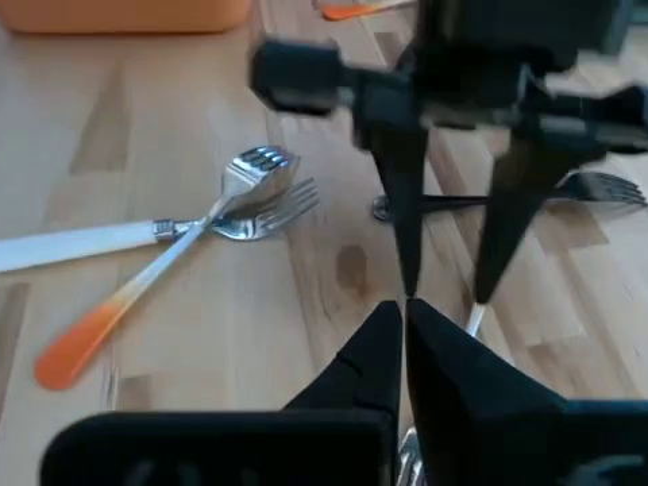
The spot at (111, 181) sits 26.1 cm from the camera.
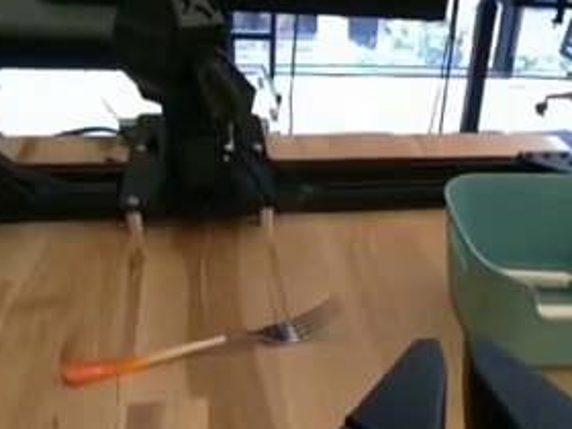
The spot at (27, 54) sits 88.7 cm from the camera.
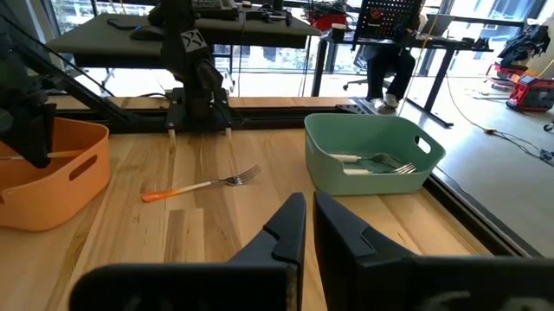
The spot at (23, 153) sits 33.4 cm from the camera.
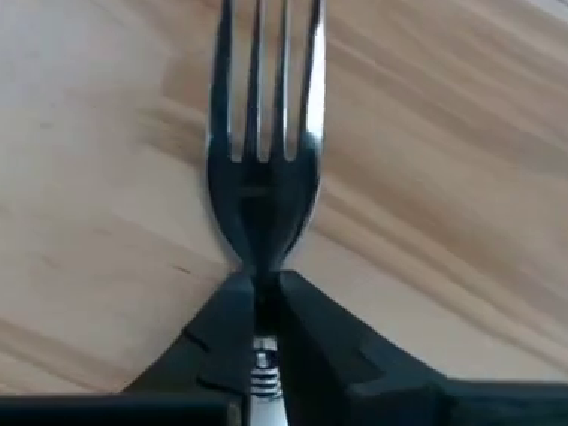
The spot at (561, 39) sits 10.3 cm from the camera.
